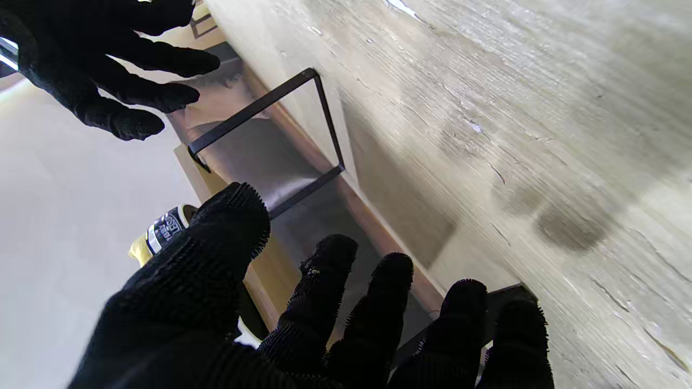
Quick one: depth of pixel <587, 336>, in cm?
16.3 centimeters.

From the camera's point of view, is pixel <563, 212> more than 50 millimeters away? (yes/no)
Yes.

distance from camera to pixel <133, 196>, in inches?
22.4 inches.

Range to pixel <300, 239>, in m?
0.504 meters.

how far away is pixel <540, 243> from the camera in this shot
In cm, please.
15.1 centimeters.

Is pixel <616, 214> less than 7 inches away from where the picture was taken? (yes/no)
Yes.

